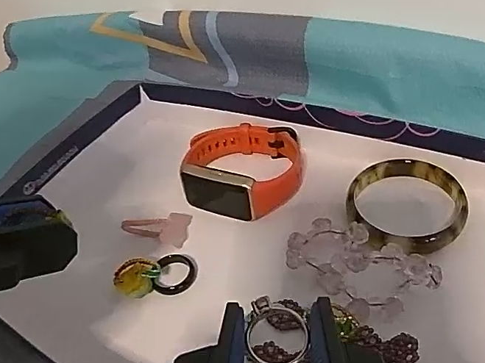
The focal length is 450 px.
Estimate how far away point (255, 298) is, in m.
0.194
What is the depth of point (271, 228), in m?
0.223
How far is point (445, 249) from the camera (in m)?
0.200
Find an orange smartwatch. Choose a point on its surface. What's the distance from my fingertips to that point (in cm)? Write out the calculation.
Where the fingertips would meet: at (277, 328), depth ≈ 12.9 cm
Orange smartwatch: at (220, 192), depth ≈ 22.3 cm
Ahead = object depth − fingertip depth = 22.3 − 12.9 = 9.4 cm
Right of the fingertips ≈ -2.8 cm
Down from the fingertips ≈ -4.3 cm
Total distance = √(ahead² + right² + down²) = √(9.4² + (-2.8)² + (-4.3)²) = 10.7 cm
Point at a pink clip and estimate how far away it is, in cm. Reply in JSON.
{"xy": [171, 228], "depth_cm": 22.5}
